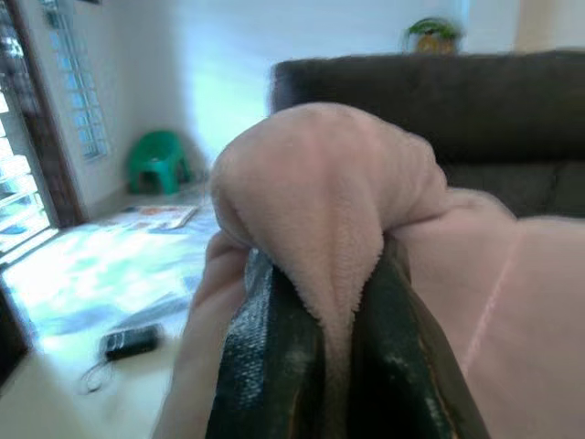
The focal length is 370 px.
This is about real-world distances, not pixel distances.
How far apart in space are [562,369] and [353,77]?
2.465ft

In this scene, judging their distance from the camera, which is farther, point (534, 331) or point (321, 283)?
point (534, 331)

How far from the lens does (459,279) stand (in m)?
0.100

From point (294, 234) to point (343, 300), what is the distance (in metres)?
0.013

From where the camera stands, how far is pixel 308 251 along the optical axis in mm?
62

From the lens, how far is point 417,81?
75.7 centimetres

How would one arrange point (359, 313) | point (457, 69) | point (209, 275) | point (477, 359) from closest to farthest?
point (359, 313), point (477, 359), point (209, 275), point (457, 69)

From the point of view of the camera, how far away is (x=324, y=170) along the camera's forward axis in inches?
2.73

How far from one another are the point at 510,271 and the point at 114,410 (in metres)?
0.837

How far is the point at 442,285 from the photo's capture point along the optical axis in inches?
3.91

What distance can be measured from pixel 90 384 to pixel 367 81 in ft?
2.822

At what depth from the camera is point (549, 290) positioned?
9.7 centimetres

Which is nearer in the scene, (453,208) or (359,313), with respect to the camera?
(359,313)

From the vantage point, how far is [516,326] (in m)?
0.092

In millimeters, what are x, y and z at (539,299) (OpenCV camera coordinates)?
(63, 21, 95)

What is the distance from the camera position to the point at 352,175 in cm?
7.2

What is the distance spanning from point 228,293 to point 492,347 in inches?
2.77

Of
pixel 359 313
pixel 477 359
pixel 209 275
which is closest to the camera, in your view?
pixel 359 313

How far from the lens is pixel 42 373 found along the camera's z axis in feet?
2.683

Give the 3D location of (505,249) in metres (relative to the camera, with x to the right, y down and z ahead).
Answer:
(0.061, 0.009, 0.108)

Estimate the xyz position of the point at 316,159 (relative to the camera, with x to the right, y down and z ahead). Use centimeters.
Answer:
(0.4, -1.1, 7.0)

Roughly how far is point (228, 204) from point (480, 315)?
0.070m

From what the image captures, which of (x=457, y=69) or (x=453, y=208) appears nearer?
(x=453, y=208)
